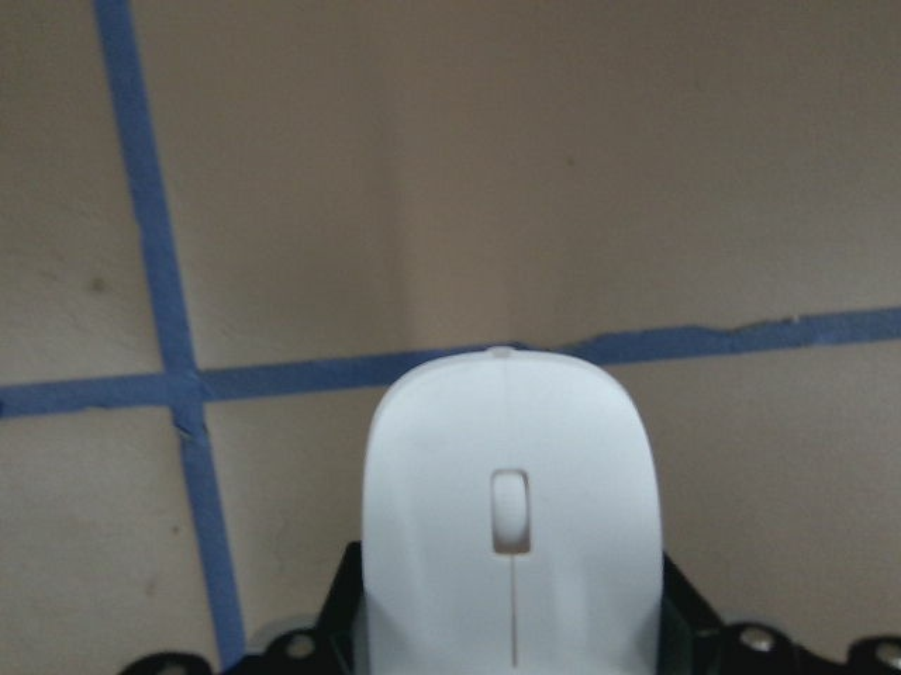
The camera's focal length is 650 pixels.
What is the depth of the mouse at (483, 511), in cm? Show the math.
Real size: about 5.8 cm
Opposite edges: (363, 511), (659, 511)
Apparent size = 659 - 363 = 296 px
Distance = focal length * real size / apparent size = 650 * 5.8 / 296 = 12.7 cm
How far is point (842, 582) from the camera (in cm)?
21.3
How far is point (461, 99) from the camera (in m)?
0.180
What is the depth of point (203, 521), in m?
0.204
